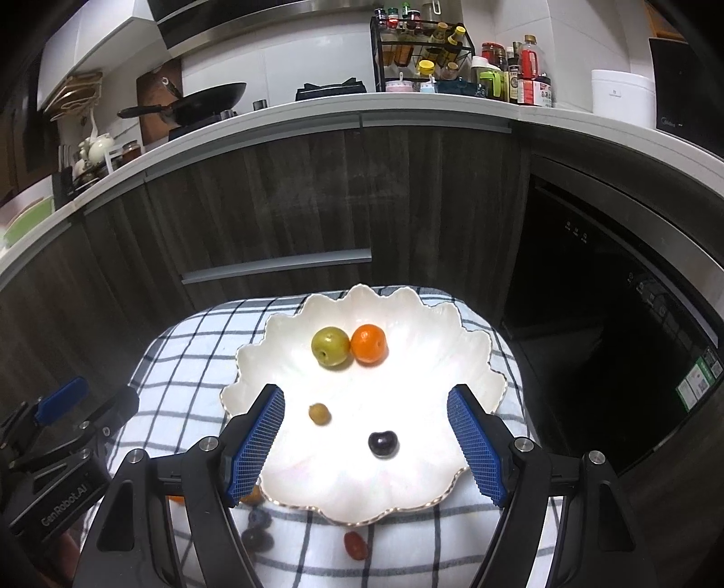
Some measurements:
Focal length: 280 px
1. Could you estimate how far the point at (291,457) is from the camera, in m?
~0.248 metres
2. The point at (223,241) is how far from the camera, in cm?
~65.5 centimetres
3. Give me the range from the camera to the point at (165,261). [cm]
~66.8 centimetres
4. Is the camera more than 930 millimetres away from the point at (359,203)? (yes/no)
no
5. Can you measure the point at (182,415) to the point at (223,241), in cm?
~50.3 centimetres
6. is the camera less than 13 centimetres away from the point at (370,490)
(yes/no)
no
